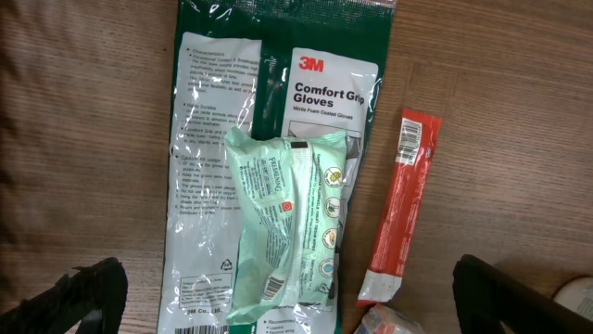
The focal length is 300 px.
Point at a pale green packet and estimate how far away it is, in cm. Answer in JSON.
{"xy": [287, 170], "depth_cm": 18.0}
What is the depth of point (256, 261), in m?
0.190
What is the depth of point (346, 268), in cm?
23.6
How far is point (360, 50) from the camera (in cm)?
20.5
